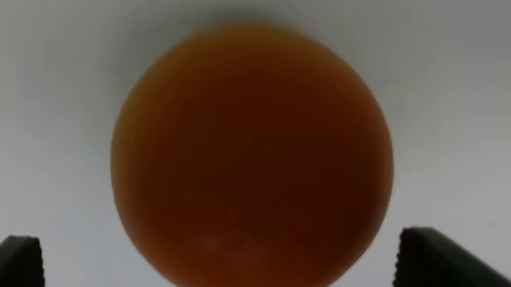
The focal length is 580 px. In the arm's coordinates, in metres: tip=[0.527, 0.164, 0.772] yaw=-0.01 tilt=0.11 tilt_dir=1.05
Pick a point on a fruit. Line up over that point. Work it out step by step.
Fruit: pixel (252, 171)
Going straight down, the gripper lands at: (222, 247)
Offset right in the image ≈ 0.005 m
Offset up in the image ≈ 0.020 m
Image right, in the arm's axes = (cos(yaw), sin(yaw)) = (cos(-0.01), sin(-0.01)) = (1.000, -0.010)
Image up, in the arm's axes = (-sin(yaw), cos(yaw)) = (0.010, 1.000)
Move = offset right × image right + offset up × image up = 0.005 × (1.000, -0.010) + 0.020 × (0.010, 1.000) = (0.005, 0.020) m
Goal = tip + move = (0.527, 0.164) + (0.005, 0.020) = (0.532, 0.184) m
Length of the move = √(0.005² + 0.020²) = 0.021 m
Lined up before the move (within 0.02 m)? 0.021 ≥ 0.02, so no
